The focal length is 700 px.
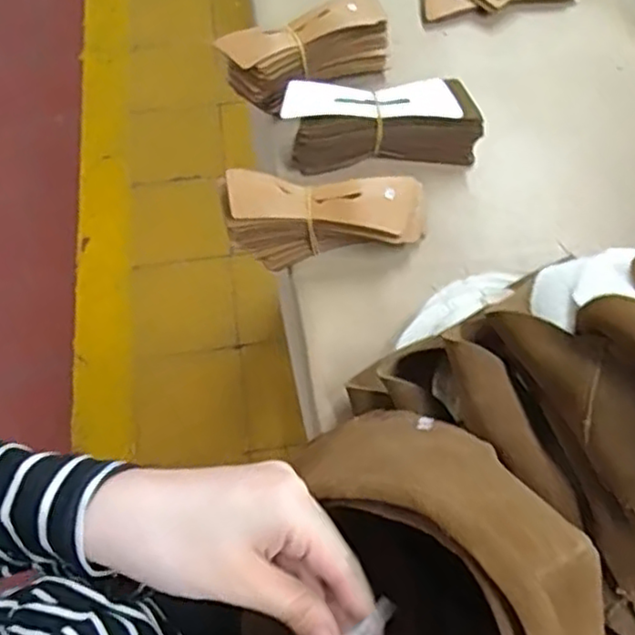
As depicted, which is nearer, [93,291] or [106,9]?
[93,291]

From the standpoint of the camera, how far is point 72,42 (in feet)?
4.940

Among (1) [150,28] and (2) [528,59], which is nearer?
(2) [528,59]

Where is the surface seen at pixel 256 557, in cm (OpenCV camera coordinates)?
(-2.6, 10.3, 30.5)

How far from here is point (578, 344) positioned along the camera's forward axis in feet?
1.117

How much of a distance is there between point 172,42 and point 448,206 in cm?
121.9

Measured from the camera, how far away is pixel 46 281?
54.06 inches

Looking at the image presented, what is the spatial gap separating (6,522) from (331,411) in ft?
0.685

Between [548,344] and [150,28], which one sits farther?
[150,28]

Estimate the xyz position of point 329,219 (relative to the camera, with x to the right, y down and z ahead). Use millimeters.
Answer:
(8, -65, 464)

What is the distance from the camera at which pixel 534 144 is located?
21.50 inches

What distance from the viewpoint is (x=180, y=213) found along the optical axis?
54.01 inches

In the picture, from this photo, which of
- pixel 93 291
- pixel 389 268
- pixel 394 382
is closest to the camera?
pixel 394 382

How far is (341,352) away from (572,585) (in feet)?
0.765

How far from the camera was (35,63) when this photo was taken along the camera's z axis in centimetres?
147.7

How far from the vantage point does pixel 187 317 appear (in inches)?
50.74

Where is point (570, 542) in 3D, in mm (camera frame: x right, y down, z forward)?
(100, 89, 278)

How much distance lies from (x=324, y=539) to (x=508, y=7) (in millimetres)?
481

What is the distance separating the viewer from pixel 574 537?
0.923 feet

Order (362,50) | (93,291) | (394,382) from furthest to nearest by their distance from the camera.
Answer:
(93,291)
(362,50)
(394,382)

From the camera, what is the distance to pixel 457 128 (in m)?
0.505

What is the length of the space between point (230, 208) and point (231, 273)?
867mm

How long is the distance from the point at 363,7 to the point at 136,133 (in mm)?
994
